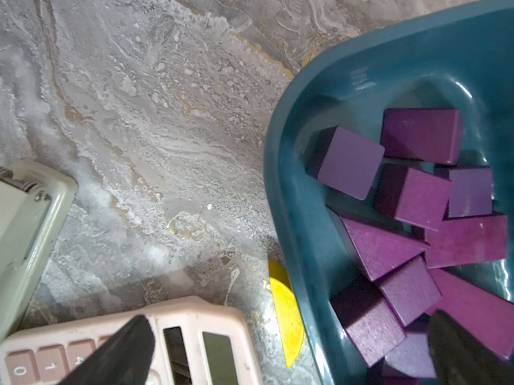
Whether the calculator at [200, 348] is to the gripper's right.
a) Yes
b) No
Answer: b
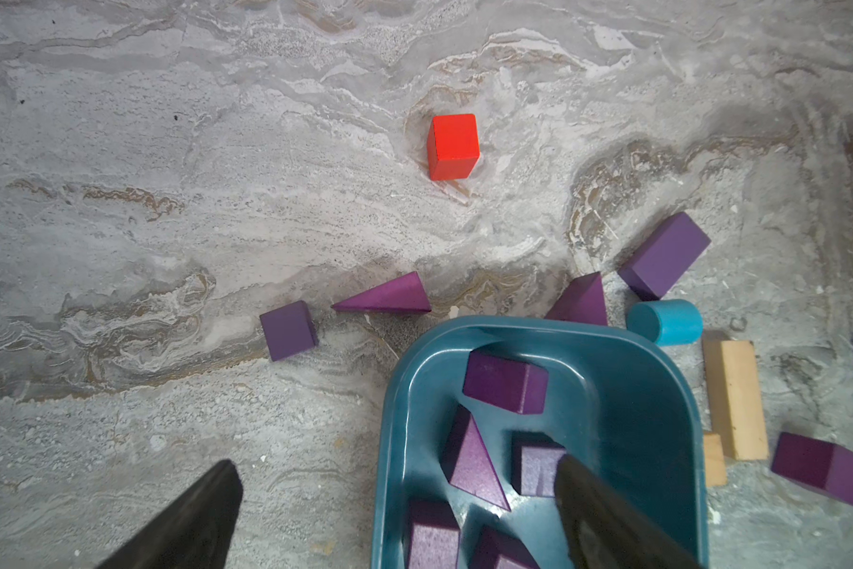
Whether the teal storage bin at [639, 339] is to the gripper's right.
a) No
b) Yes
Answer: b
